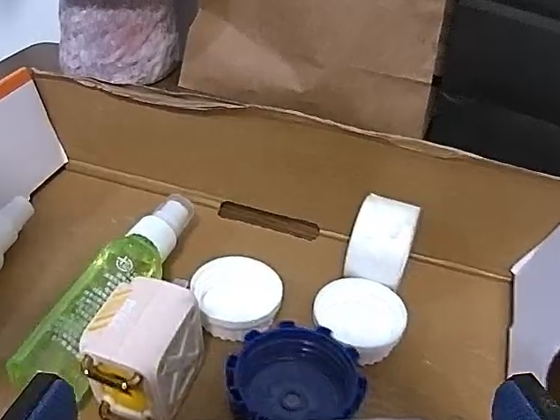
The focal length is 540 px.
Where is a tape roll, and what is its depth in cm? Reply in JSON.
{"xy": [384, 231], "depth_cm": 23.8}
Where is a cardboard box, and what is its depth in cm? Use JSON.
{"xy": [516, 271], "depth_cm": 26.8}
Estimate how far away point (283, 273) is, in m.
0.27
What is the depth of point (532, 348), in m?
0.22
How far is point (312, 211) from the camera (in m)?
0.29
